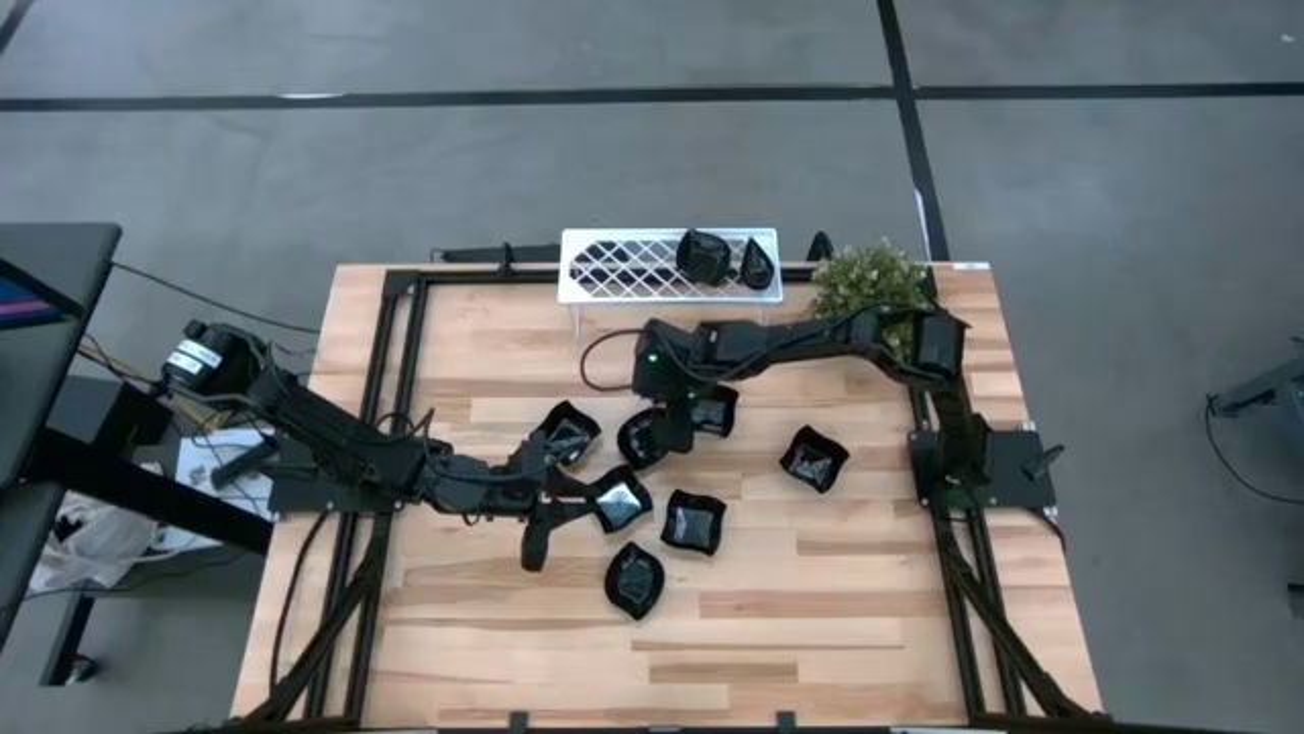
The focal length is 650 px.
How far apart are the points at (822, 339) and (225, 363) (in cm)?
65.3
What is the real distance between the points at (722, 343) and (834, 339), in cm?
15.7
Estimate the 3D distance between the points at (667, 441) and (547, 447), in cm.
17.4
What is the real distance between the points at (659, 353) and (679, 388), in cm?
8.9
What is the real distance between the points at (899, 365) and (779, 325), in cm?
15.7
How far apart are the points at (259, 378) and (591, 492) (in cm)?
43.7
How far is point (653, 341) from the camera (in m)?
0.88
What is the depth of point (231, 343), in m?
0.69
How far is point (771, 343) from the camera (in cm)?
80.7
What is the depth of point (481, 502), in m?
0.76
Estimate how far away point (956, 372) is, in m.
0.71
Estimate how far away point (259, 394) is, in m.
0.72
